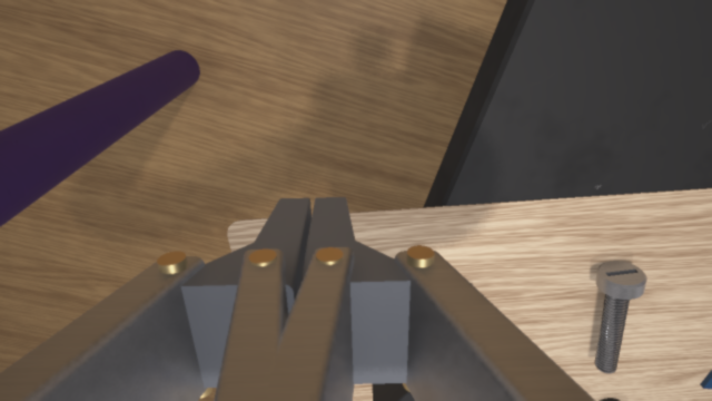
<question>How far does the hand need to go straight ahead to be even with the bolt near <615, 307>? No need to be exact. Don't use digits.</question>
<answer>nine centimetres</answer>
<question>How far must I translate sideways so my jaws align with the bolt near <615, 307>? No need to be exact. Don't use digits.</question>
<answer>fifteen centimetres right</answer>
<question>How distant is the spot at <658, 82> from the gripper fingertips? No need to be exact. Don't use digits.</question>
<answer>eighteen centimetres</answer>
<question>What advance is still needed to bring the fingertips level with the spot at <699, 75>? No need to be exact. Don't use digits.</question>
<answer>ten centimetres</answer>
<question>The spot at <699, 75> - right of the hand or not?</question>
<answer>yes</answer>
<question>Whether the spot at <672, 204> is to the gripper's right.</question>
<answer>yes</answer>
